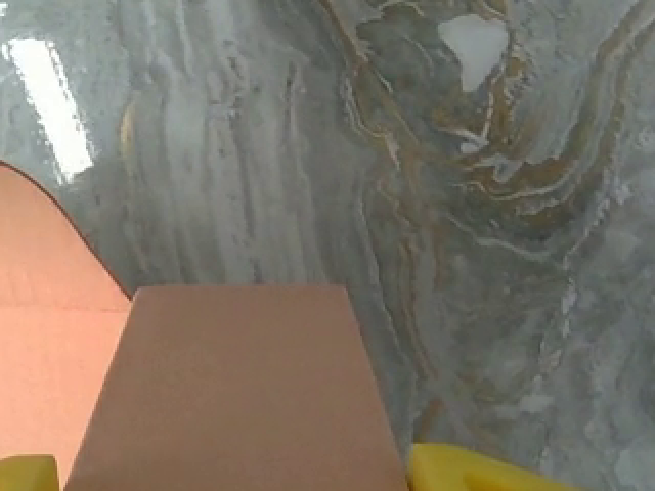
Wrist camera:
Tell me the distance from the viewpoint to pixel x=172, y=70.
about 25.2 cm
How much distance lies between pixel x=148, y=80 and pixel x=596, y=33, point to point?
about 13.5 cm
Checking: how far is pixel x=645, y=309 from my camera right now?
about 23.7 cm
Pixel x=148, y=80 — depth?
about 25.4 cm
Estimate the real-world distance between pixel x=156, y=119 and pixel x=527, y=395.
about 14.1 cm
